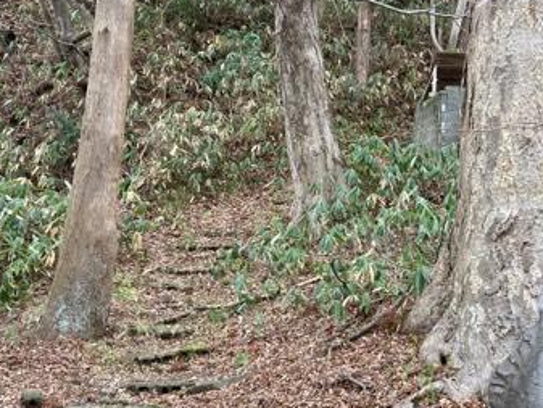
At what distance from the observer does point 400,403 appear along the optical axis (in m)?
4.86

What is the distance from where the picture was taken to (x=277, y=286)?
9.59 m

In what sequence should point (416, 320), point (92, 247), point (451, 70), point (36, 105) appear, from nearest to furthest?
point (416, 320), point (92, 247), point (451, 70), point (36, 105)

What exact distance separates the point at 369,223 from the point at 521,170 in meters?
4.50

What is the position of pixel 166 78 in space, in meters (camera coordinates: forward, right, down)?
(15.78, -2.00, -2.43)

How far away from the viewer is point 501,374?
10.2 feet

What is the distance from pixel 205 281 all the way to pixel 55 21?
7.12 meters

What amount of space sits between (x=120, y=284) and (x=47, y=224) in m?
1.36

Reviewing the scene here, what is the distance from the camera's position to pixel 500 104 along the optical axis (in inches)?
198

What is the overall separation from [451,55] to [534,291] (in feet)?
27.0

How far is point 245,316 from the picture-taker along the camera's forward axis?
9.26 m

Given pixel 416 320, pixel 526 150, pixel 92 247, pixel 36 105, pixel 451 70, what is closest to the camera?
pixel 526 150

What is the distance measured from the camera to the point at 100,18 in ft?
31.0

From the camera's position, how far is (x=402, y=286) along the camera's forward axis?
706cm

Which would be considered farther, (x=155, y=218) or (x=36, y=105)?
(x=36, y=105)

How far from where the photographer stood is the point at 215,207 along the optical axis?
44.4ft

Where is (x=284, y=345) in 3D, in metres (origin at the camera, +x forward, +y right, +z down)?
(7.78, 0.13, 1.40)

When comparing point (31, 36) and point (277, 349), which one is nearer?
point (277, 349)

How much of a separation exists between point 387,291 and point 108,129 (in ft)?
12.8

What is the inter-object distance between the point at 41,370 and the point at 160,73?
29.4 ft

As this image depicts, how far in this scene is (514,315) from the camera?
4.64m

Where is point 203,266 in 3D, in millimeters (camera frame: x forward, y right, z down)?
(10993, -913, 866)

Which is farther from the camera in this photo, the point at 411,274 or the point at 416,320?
the point at 411,274
